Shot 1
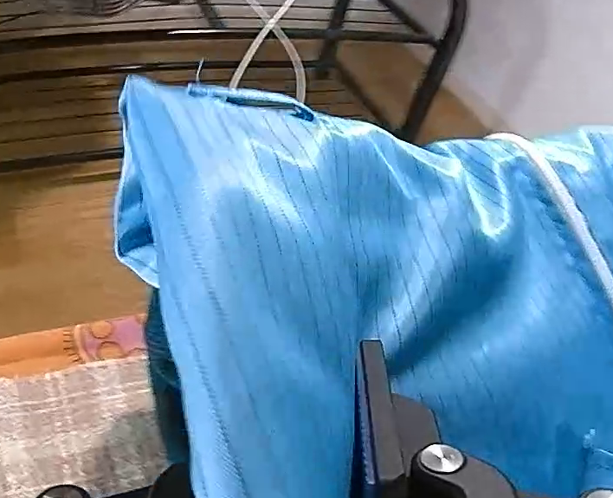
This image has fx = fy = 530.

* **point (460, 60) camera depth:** 1298 millimeters
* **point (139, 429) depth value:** 214 millimeters
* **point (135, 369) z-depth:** 232 millimeters
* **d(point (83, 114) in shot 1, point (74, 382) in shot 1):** 754 millimeters
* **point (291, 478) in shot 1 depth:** 76 millimeters
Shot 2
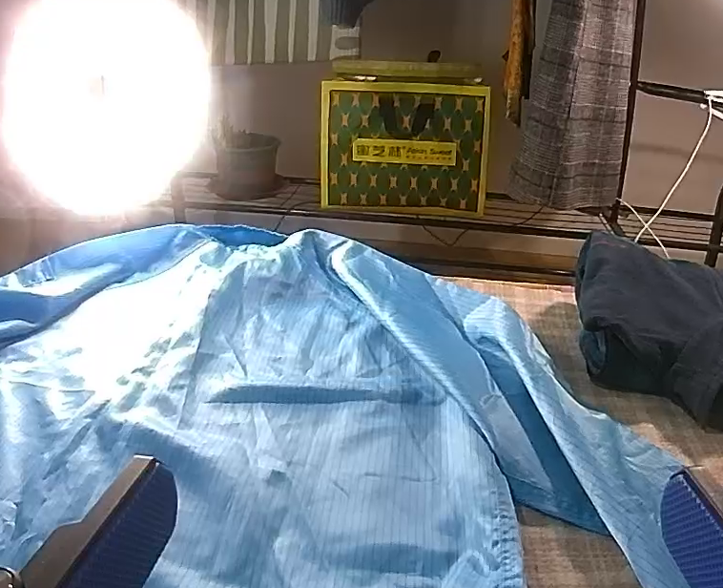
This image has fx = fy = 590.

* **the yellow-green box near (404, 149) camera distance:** 1154 millimeters
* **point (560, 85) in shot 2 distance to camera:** 919 millimeters
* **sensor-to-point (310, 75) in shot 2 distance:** 1281 millimeters
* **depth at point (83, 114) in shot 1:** 851 millimeters
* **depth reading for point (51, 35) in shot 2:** 716 millimeters
